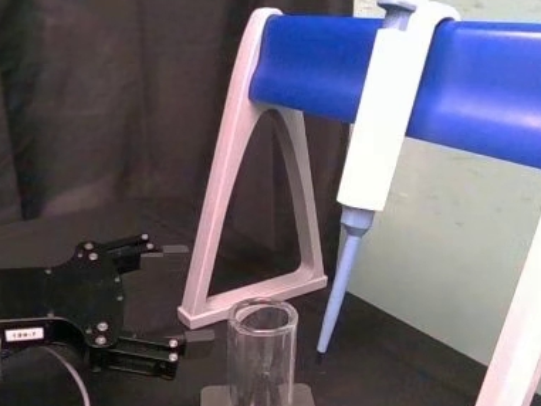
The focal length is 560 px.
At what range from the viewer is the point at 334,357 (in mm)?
490

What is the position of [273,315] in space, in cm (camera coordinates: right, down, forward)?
(0.1, 2.9, 14.2)

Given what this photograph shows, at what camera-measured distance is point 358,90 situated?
15.02 inches

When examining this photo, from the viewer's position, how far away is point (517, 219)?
758 mm

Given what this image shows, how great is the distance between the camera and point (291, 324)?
0.453 feet

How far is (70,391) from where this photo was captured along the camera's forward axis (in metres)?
0.416

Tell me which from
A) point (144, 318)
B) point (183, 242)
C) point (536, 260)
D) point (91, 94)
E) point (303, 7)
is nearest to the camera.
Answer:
point (536, 260)

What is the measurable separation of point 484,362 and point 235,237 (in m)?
0.424

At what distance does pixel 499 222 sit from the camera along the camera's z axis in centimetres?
77.7

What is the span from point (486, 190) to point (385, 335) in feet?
1.138

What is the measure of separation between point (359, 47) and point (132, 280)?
1.145 feet

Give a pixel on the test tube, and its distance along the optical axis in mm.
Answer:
(260,372), 137 mm

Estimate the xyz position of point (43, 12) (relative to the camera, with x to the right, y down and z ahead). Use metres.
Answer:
(-0.281, -0.237, 0.674)

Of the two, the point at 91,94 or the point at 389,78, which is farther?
the point at 91,94

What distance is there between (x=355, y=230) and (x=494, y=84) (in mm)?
111

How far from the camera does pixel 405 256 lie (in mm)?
912

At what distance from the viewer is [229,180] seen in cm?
49.1
